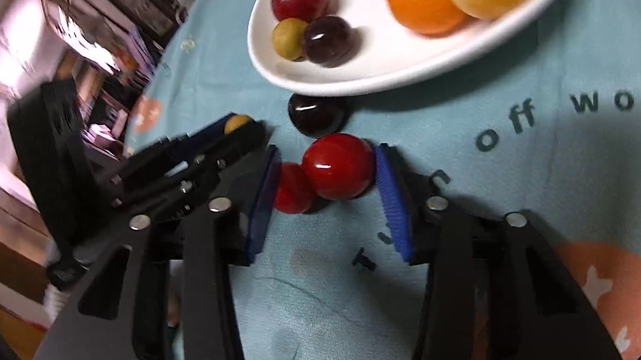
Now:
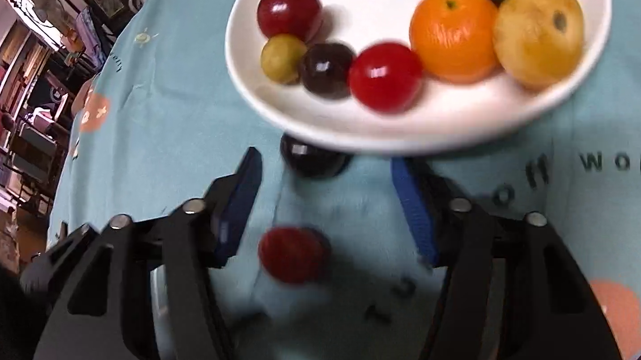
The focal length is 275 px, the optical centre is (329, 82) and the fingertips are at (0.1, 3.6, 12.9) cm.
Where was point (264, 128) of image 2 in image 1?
[282, 101]
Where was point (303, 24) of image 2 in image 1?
[309, 7]
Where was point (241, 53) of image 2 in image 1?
[260, 40]
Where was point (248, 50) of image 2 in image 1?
[267, 36]
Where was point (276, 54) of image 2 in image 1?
[283, 33]
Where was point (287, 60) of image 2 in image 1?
[292, 36]
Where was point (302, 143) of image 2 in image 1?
[304, 99]
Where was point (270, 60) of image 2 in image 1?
[279, 39]
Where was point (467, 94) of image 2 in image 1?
[445, 43]
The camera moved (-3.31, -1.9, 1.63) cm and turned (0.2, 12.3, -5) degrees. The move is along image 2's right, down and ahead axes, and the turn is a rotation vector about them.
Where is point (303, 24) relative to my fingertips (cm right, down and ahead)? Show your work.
Same point in image 1: (309, 7)
Lens distortion: small
With the camera's turn undone = (309, 7) rotated by (-0.2, -12.3, 5) degrees = (255, 1)
Parallax in x = 255 - 303 = -48 px
Pixels from centre = 255 - 329 = -74 px
Depth = (focal length * move right - pixels from centre * move ahead) / parallax = (275 * (-3.31) - (-74) * 1.63) / (-48) = (-910.25 - (-120.62)) / (-48) = -789.63 / (-48) = 16.5 cm
Right of the camera = (x - centre x) * depth / focal length = (303 - 329) * 16.5 / 275 = -1.6 cm
Down from the camera = (y - centre y) * depth / focal length = (24 - 82) * 16.5 / 275 = -3.5 cm
Offset = (right, down, depth) - fingertips = (-1.6, -3.5, 16.5) - (0.1, 3.6, 12.9) = (-1.7, -7.1, 3.6) cm
Between the fingers? no
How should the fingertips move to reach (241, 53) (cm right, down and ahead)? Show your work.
Same point in image 1: (260, 40)
Lens distortion: small
With the camera's turn undone = (260, 40) rotated by (-0.2, -12.3, 5) degrees = (197, 29)
Parallax in x = 197 - 241 = -44 px
Pixels from centre = 197 - 329 = -132 px
Depth = (focal length * move right - pixels from centre * move ahead) / parallax = (275 * (-3.31) - (-132) * 1.63) / (-44) = (-910.25 - (-215.16)) / (-44) = -695.09 / (-44) = 15.8 cm
Right of the camera = (x - centre x) * depth / focal length = (241 - 329) * 15.8 / 275 = -5.1 cm
Down from the camera = (y - centre y) * depth / focal length = (53 - 82) * 15.8 / 275 = -1.7 cm
Offset = (right, down, depth) - fingertips = (-5.1, -1.7, 15.8) - (0.1, 3.6, 12.9) = (-5.2, -5.3, 2.9) cm
Between the fingers? no
